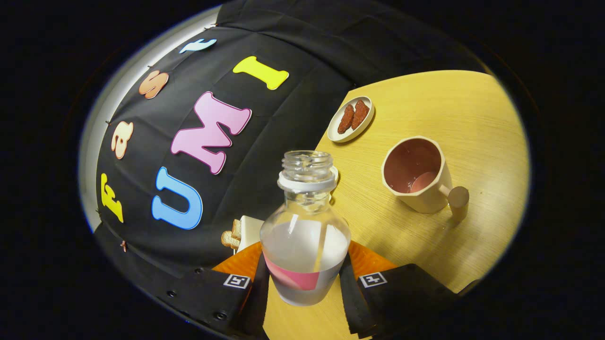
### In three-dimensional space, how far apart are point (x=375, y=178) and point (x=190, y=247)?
93.3 centimeters

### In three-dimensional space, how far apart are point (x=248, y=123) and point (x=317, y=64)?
64.0 centimeters

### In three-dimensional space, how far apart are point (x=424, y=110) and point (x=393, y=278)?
41.9 centimeters

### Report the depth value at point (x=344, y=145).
51.8 centimeters

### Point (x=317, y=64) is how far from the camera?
73.2 centimeters

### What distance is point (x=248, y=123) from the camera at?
64.5 centimeters

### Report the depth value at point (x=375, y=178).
33.5 centimeters

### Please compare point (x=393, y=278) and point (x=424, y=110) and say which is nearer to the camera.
point (x=393, y=278)

